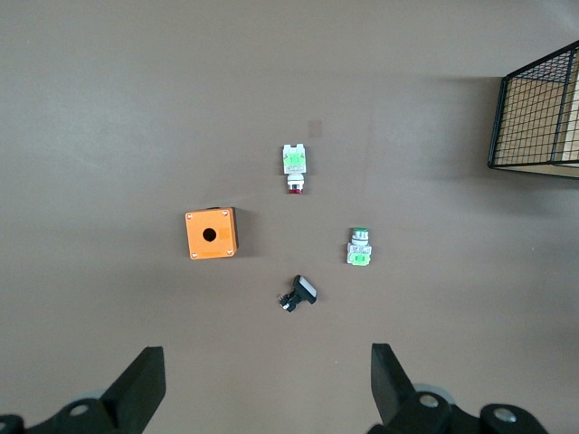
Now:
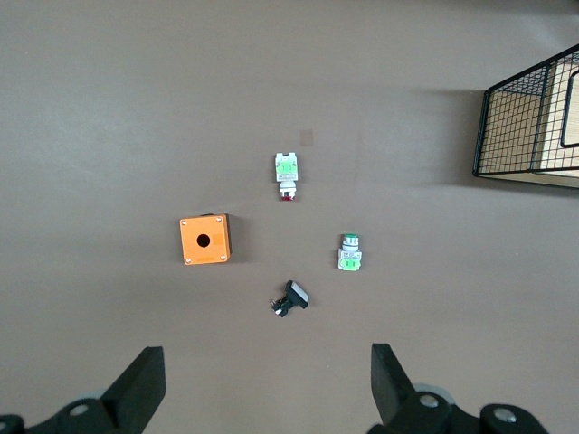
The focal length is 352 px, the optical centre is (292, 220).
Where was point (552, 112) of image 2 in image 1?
[576, 100]
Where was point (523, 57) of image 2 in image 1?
[544, 41]
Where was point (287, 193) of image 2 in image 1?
[295, 186]
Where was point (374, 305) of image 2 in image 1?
[384, 300]
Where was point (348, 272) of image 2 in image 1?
[358, 267]
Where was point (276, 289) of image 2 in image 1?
[284, 284]
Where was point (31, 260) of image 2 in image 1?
[37, 254]
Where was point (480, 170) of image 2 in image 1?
[496, 162]
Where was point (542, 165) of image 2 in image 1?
[564, 157]
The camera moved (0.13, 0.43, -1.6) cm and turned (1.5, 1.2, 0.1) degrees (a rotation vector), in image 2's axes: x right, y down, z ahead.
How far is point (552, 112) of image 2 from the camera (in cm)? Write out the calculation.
Match in image 1: (576, 100)
Lens distortion: small
Without the rotation = (576, 100) rotated by (-1.5, -1.2, -0.1) degrees = (562, 112)
Shift in x = 562 - 552 = 10 px
Pixels from centre = 562 - 292 = 270 px
Depth = (focal length * move right - pixels from centre * move ahead) / shift = (352 * 0.13 - 270 * (-1.6)) / 10 = (45.76 - (-432)) / 10 = 477.76 / 10 = 47.8 cm
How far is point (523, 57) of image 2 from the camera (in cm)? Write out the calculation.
Match in image 1: (544, 41)
Lens distortion: small
Without the rotation = (544, 41) rotated by (-1.5, -1.2, -0.1) degrees = (530, 55)
Shift in x = 530 - 523 = 7 px, too small to triangulate
Estimated depth ≈ 62.4 cm
